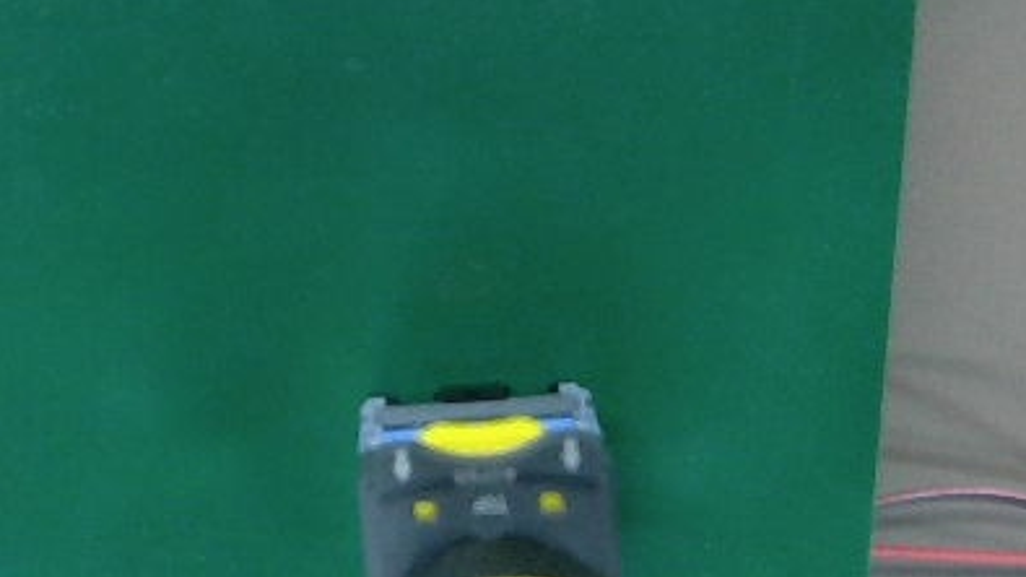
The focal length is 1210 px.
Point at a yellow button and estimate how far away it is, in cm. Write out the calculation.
Pixel: (471, 437)
Opposite edges: (422, 442), (541, 433)
Size in pixels = √((541 - 422)² + (442 - 433)²) = 119 px
Actual size ≈ 1.5 cm
Depth = focal length · actual size / size in pixels = 1210 · 1.5 / 119 = 15.3 cm
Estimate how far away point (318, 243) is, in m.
0.16
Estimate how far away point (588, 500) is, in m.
0.15
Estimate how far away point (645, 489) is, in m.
0.17
